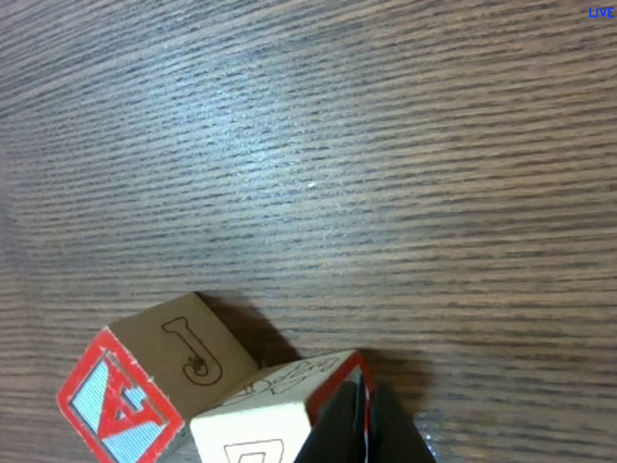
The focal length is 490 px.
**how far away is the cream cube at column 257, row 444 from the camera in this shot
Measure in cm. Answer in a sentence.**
The picture puts the cream cube at column 257, row 444 at a depth of 9.9 cm.

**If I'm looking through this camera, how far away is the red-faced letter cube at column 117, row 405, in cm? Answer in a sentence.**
Looking through the camera, the red-faced letter cube at column 117, row 405 is about 11.6 cm away.

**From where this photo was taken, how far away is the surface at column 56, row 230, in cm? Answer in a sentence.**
Relative to the camera, the surface at column 56, row 230 sits at a depth of 16.4 cm.

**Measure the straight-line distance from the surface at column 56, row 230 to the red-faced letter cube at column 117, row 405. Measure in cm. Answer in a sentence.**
The real-world distance between the surface at column 56, row 230 and the red-faced letter cube at column 117, row 405 is approximately 7.3 cm.

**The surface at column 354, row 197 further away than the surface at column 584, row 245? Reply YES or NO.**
YES

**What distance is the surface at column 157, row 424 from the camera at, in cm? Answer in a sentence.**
From the lens, the surface at column 157, row 424 is about 11.1 cm away.

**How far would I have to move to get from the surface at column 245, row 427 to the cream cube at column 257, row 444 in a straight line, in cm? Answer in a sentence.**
The distance from the surface at column 245, row 427 to the cream cube at column 257, row 444 is 0.4 cm.

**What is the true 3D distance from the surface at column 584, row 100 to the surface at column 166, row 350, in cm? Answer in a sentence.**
The distance separating the surface at column 584, row 100 and the surface at column 166, row 350 is roughly 10.6 cm.

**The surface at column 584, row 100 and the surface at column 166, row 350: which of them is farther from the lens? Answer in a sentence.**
Of the surface at column 584, row 100 and the surface at column 166, row 350, the one with the larger depth is the surface at column 166, row 350.

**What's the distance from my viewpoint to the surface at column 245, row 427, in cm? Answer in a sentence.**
From the lens, the surface at column 245, row 427 is about 10.0 cm away.

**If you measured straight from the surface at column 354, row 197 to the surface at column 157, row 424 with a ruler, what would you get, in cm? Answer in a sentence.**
The Euclidean distance from the surface at column 354, row 197 to the surface at column 157, row 424 measures 6.7 cm.

